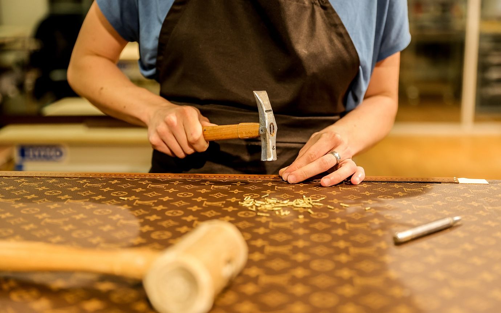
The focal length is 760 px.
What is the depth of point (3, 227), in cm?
99.2
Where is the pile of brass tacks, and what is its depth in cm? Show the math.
Position in the image: (280, 204)
Endpoints: (238, 203), (328, 205)
Apparent size = √((328 − 238)² + (205 − 203)²) = 90 px
Real size ≈ 12.5 cm
Distance = focal length × real size / apparent size = 760 × 12.5 / 90 = 105.6 cm
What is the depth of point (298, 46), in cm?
128.0
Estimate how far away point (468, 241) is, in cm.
95.8
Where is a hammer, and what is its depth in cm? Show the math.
Position in the image: (251, 128)
Endpoints: (203, 135), (276, 125)
Apparent size = √((276 − 203)² + (135 − 125)²) = 74 px
Real size ≈ 11.5 cm
Distance = focal length × real size / apparent size = 760 × 11.5 / 74 = 118.1 cm
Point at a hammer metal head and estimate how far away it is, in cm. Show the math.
Position in the image: (266, 127)
Endpoints: (262, 91), (270, 160)
Apparent size = √((270 − 262)² + (160 − 91)²) = 69 px
Real size ≈ 10.8 cm
Distance = focal length × real size / apparent size = 760 × 10.8 / 69 = 119.0 cm
